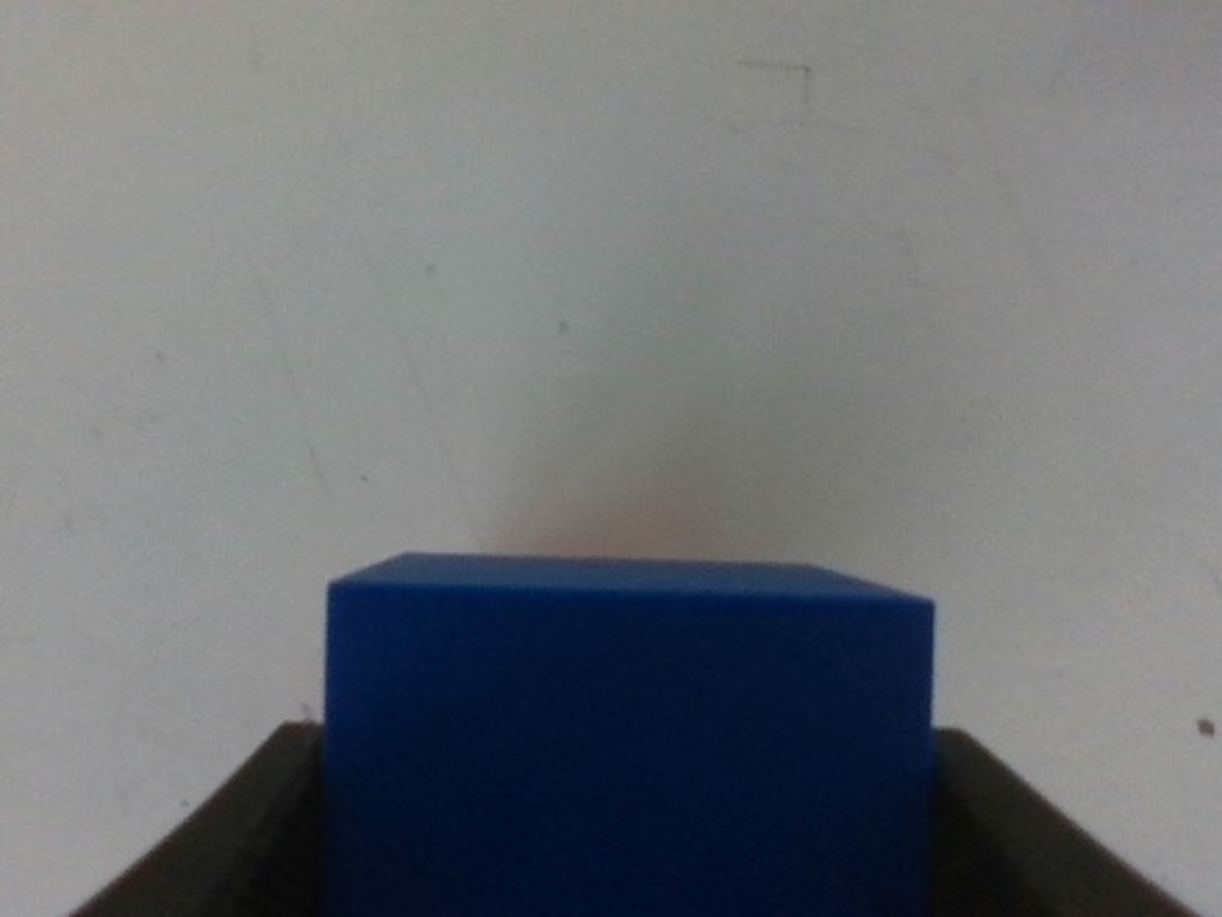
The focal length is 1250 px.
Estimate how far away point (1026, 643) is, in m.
0.259
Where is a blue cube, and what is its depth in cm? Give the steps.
Pixel: (629, 734)
Opposite edges: (323, 778), (928, 778)
Size in the image = 928 − 323 = 605 px
True size ≈ 5.3 cm
Distance = focal length × true size / size in the image = 1250 × 5.3 / 605 = 11.0 cm
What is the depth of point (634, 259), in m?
0.270
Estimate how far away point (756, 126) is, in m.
0.274
